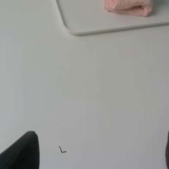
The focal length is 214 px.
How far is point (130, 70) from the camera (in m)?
0.489
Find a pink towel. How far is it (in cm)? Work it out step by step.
Pixel: (128, 6)
Endpoints: (104, 8), (152, 8)
Size in the image = 152 − 104 = 48 px
True size ≈ 12.9 cm
Depth = focal length × true size ÷ size in the image = 214 × 12.9 ÷ 48 = 57.5 cm
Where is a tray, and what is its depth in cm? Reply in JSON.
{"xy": [86, 21], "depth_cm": 56.4}
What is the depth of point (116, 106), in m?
0.427
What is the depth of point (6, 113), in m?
0.385
